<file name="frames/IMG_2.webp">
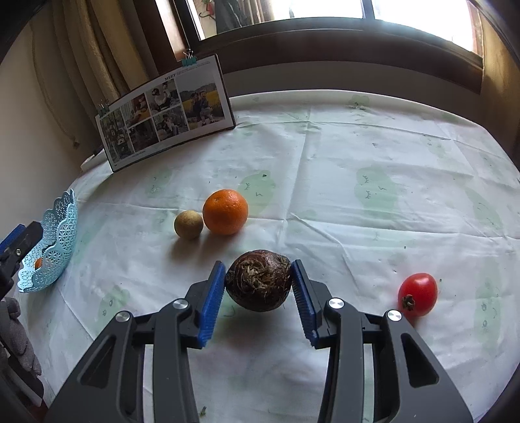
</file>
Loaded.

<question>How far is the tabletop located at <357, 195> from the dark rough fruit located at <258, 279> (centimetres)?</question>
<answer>12.2 cm</answer>
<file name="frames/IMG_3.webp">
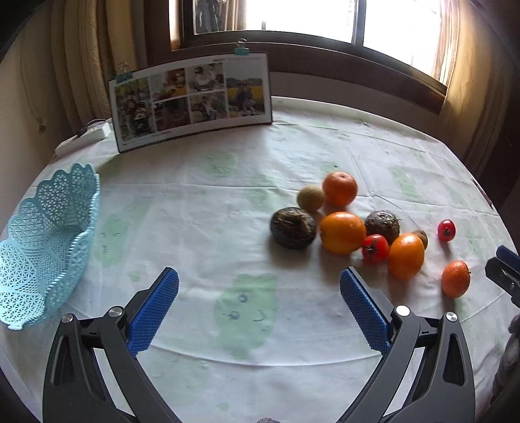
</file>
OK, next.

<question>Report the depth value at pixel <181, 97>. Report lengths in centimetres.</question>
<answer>27.9 cm</answer>
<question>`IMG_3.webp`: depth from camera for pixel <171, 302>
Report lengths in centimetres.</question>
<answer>9.7 cm</answer>
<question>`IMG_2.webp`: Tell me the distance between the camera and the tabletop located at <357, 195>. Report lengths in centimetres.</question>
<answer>16.6 cm</answer>
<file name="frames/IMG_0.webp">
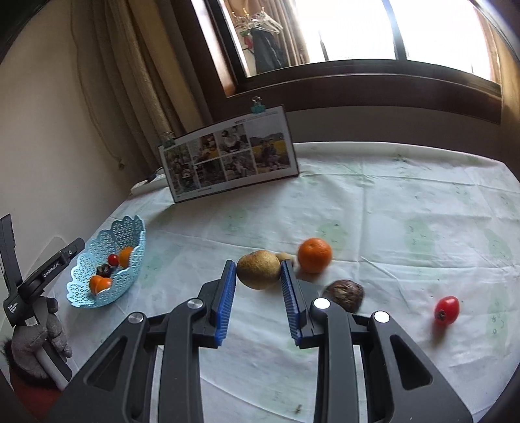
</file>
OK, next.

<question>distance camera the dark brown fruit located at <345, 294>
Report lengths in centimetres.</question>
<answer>15.5 cm</answer>
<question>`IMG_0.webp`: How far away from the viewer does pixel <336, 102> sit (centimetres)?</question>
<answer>57.4 cm</answer>
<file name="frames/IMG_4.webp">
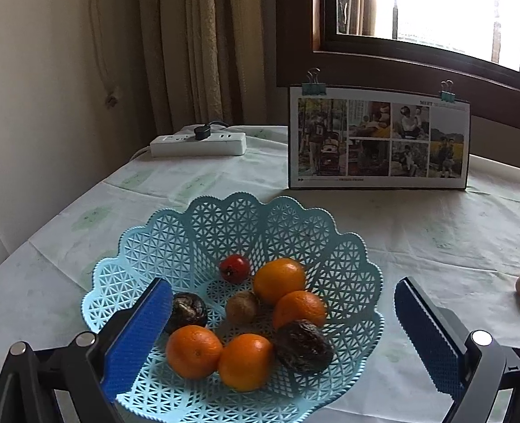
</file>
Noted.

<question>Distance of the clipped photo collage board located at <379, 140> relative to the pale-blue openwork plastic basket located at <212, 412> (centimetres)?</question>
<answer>36.5 cm</answer>
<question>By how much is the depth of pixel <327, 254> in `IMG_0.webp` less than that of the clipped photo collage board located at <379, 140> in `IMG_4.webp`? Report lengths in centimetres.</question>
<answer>15.6 cm</answer>
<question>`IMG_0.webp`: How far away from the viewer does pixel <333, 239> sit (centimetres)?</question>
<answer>23.5 cm</answer>
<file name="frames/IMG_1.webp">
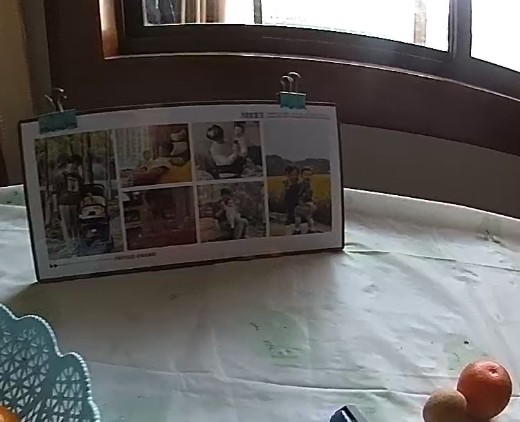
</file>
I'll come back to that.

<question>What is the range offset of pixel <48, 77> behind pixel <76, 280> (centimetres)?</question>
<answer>39.9 cm</answer>
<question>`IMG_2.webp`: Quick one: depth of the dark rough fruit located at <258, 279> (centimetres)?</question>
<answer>10.4 cm</answer>
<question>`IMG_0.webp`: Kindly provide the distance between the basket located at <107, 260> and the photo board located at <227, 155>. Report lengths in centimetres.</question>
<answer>34.1 cm</answer>
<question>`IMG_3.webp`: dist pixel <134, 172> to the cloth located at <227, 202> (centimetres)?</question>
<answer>16.0 cm</answer>
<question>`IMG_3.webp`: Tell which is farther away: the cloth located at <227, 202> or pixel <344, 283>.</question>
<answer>the cloth located at <227, 202></answer>
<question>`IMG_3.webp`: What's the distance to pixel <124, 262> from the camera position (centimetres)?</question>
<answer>15.2 cm</answer>
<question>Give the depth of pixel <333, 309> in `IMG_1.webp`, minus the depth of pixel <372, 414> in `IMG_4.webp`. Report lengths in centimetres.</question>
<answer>18.6 cm</answer>
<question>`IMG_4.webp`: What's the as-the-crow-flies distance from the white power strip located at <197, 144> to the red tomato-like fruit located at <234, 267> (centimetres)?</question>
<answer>31.5 cm</answer>
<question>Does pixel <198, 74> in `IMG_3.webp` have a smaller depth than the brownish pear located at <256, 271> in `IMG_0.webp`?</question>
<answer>no</answer>
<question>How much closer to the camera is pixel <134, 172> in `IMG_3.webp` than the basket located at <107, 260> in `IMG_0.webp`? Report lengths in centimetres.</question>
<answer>8.1 cm</answer>
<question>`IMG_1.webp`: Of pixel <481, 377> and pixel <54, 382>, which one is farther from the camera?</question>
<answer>pixel <481, 377></answer>
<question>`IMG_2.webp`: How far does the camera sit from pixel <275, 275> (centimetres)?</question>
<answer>10.5 cm</answer>
